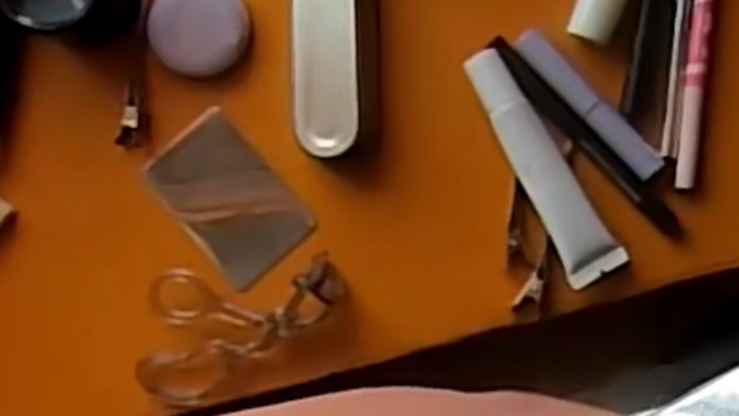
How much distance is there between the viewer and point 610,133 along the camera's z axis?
50.9 cm

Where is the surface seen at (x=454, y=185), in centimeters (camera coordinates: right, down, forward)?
(4.0, -1.1, 52.8)

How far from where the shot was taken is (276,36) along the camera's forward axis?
536mm

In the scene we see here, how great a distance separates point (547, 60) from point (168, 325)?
0.214 metres

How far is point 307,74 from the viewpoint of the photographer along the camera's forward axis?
517 mm

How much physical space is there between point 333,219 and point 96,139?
4.64 inches

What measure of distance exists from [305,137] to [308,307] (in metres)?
0.077

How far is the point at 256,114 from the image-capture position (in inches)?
21.13

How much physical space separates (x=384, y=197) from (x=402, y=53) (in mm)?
69

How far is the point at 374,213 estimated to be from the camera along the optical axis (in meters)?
0.535

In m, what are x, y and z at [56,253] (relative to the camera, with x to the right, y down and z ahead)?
(-0.148, 0.021, 0.558)

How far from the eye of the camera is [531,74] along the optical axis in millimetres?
510

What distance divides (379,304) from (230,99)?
0.397 ft

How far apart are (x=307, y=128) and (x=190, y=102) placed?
6.8 cm

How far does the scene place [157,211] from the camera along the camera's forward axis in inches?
21.53

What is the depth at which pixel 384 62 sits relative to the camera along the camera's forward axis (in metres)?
0.532

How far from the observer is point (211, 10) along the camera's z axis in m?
0.538

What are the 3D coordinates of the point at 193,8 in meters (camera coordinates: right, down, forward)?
(-0.082, -0.094, 0.536)
